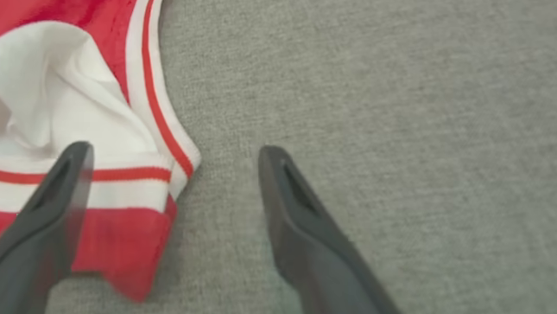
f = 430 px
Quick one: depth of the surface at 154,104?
0.146 m
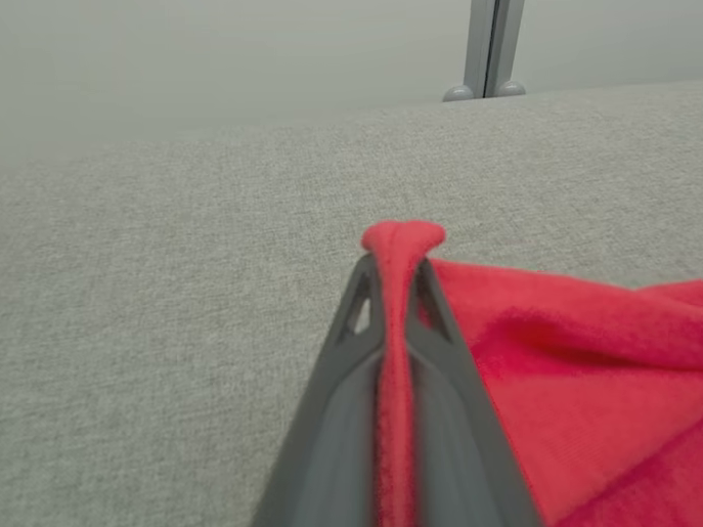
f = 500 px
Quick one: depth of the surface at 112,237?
0.225 m
